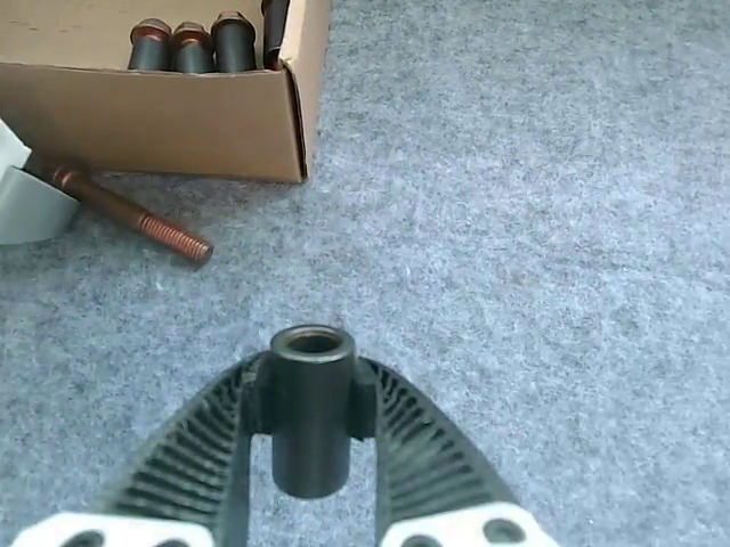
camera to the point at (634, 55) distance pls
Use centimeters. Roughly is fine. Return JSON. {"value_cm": 24}
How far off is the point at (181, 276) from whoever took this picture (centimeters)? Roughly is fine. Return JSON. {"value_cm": 21}
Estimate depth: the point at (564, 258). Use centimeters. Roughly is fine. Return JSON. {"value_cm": 21}
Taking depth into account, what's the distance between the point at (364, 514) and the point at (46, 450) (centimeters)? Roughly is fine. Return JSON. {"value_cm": 11}
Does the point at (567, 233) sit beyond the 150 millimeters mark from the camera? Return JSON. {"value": true}
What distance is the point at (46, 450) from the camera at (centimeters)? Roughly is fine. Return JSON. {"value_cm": 18}
